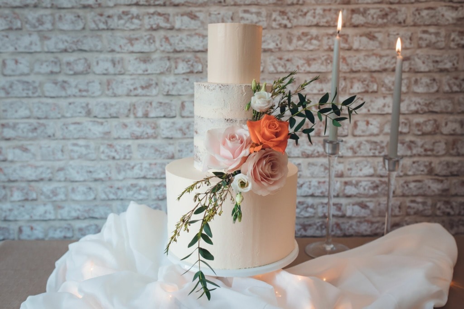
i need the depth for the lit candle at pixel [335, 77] ~59.3 in
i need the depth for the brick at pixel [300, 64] ~71.4 in
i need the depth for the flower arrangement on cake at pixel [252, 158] ~44.7 in
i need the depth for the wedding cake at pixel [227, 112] ~49.3 in
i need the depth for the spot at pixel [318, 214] ~75.8 in
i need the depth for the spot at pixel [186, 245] ~49.4 in
